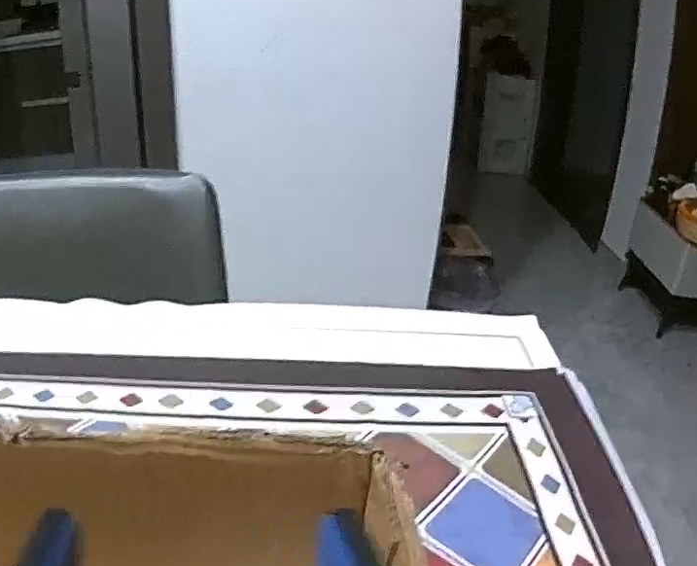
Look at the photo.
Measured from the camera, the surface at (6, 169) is 9.3 feet away.
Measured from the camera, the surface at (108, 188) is 1.9 feet away.
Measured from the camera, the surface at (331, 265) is 4.6 feet away.
